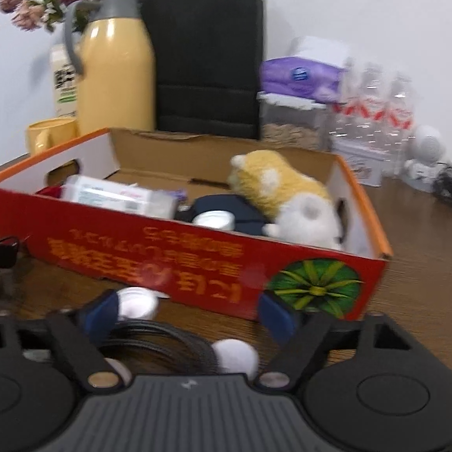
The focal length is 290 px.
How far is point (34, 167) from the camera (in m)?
0.279
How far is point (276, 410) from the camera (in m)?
0.046
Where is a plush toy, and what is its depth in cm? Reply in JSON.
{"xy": [299, 205], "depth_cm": 20.9}
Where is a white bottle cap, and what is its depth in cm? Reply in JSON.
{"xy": [216, 219], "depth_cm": 23.4}
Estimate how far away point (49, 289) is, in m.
0.209
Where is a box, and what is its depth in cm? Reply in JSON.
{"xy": [207, 269], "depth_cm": 17.5}
